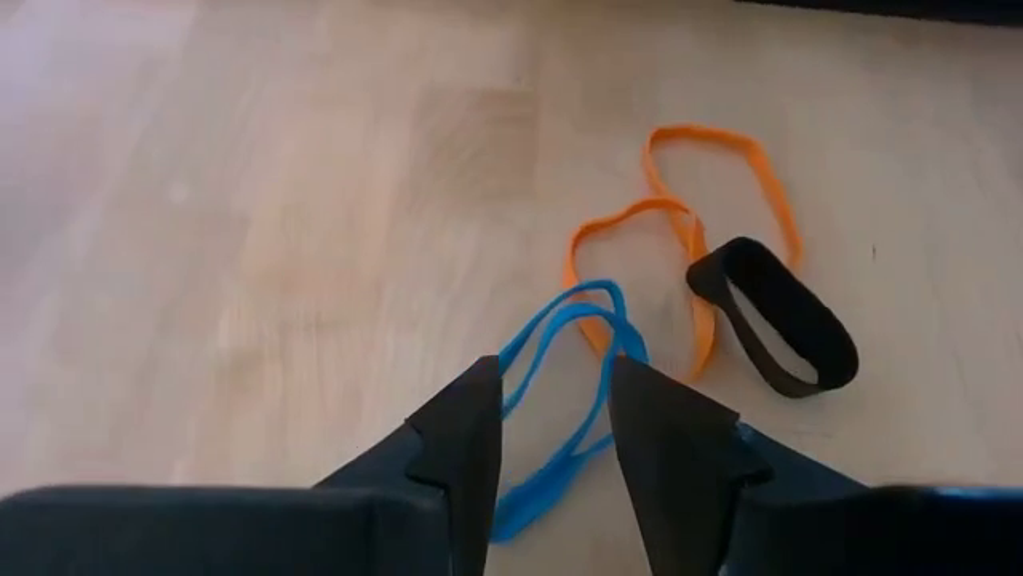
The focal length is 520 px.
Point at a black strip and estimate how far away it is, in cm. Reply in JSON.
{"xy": [744, 264], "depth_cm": 15.7}
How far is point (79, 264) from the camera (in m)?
0.16
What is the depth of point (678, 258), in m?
0.17
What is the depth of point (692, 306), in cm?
16.6
